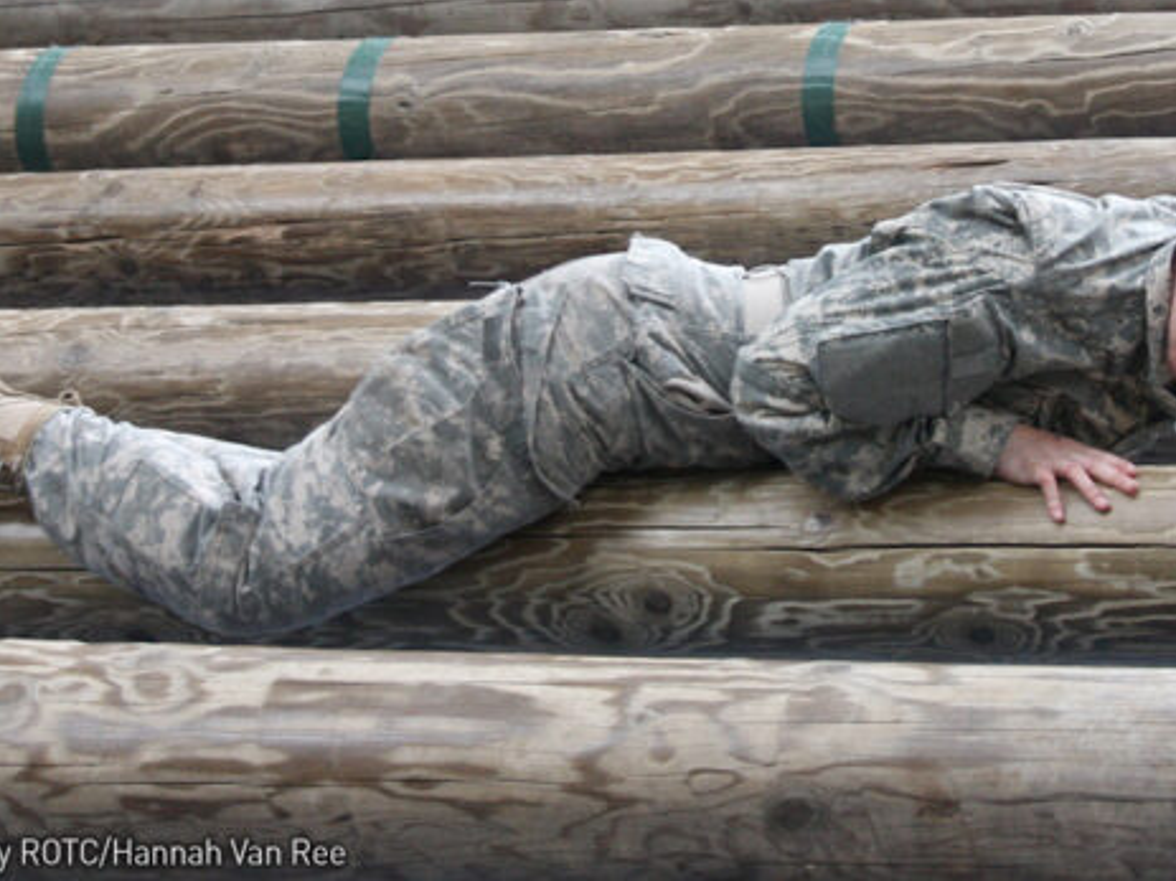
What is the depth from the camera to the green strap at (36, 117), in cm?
516.0
